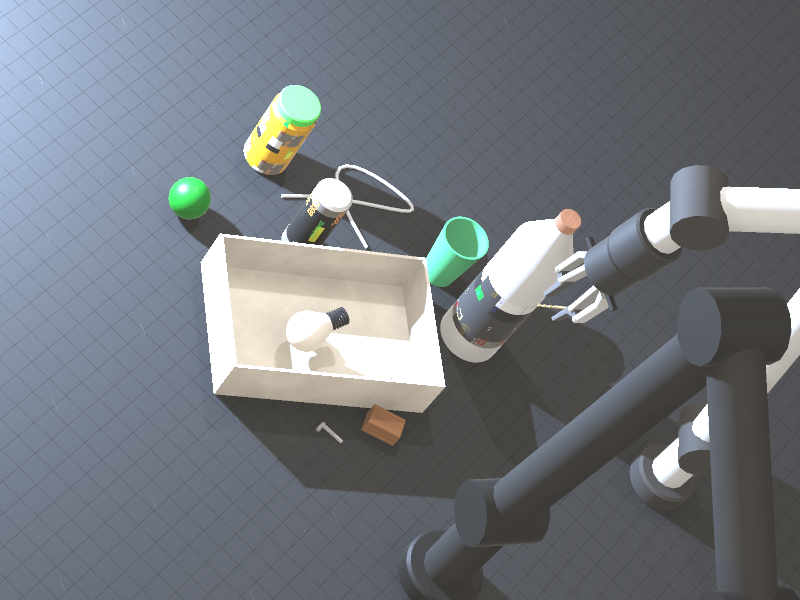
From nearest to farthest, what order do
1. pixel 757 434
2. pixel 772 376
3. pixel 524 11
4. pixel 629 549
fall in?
pixel 757 434
pixel 772 376
pixel 629 549
pixel 524 11

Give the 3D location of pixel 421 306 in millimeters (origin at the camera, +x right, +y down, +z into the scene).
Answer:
(29, 9, 3386)

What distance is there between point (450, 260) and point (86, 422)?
581 millimetres

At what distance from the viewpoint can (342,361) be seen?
3.344 metres

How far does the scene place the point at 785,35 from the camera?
13.261 feet

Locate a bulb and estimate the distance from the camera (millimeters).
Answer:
(314, 328), 3267 millimeters

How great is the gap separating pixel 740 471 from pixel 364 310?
921 millimetres

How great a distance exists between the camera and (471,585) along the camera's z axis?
3.209m

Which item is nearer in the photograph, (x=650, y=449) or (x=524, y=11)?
(x=650, y=449)

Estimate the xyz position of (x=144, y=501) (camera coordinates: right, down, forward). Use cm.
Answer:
(-32.0, 25.2, 311.4)

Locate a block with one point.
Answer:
(383, 425)

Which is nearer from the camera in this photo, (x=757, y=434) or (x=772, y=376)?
(x=757, y=434)

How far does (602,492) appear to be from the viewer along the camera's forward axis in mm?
3417

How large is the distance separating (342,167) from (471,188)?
0.205 meters

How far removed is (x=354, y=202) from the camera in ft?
11.452

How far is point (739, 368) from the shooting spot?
102.59 inches

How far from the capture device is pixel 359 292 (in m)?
3.415

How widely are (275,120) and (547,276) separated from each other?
43.2 centimetres

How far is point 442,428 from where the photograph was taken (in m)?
3.360
